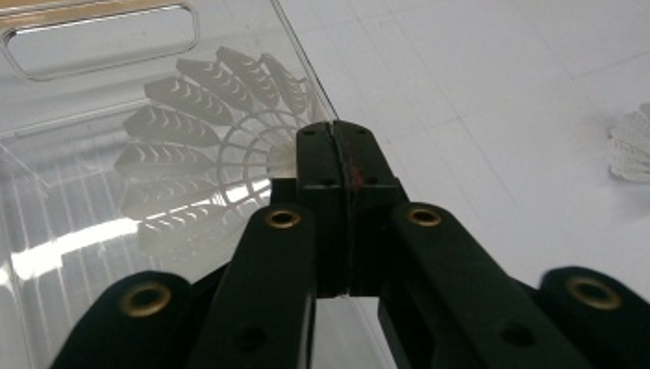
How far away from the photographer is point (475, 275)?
6.6 cm

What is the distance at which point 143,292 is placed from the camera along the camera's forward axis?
6.2 cm

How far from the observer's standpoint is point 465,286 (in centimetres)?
6.4

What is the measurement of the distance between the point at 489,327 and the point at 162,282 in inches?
1.97

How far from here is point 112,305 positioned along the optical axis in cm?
5.9

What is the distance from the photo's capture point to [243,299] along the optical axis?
0.060m

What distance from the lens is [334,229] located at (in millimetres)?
93

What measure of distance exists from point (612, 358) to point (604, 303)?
0.036 ft

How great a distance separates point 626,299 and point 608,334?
11mm

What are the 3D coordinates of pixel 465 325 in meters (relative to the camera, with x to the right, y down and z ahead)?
(0.019, 0.020, 0.057)

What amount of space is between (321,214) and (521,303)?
4.5 centimetres

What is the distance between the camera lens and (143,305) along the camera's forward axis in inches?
2.37

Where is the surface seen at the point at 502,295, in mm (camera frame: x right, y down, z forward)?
(27, 17, 62)

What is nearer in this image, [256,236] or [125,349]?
[125,349]

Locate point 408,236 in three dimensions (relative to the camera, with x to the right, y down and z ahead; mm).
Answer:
(16, 10, 77)

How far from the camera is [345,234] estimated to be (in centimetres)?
9.3

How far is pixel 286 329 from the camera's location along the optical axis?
56mm

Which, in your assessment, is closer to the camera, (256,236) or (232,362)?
(232,362)

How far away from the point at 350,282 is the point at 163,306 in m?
0.047

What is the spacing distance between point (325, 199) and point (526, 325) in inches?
1.89
